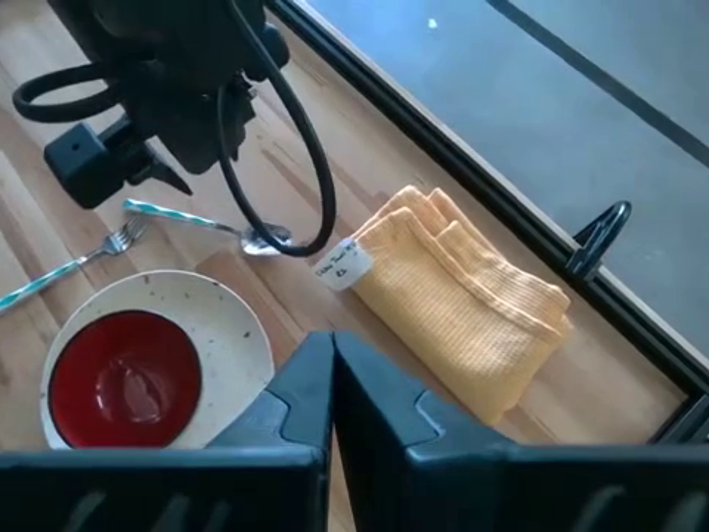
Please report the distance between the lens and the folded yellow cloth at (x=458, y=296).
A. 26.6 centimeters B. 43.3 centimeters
B
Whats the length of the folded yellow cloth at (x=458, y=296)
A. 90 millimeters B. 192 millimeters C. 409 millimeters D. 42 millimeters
B
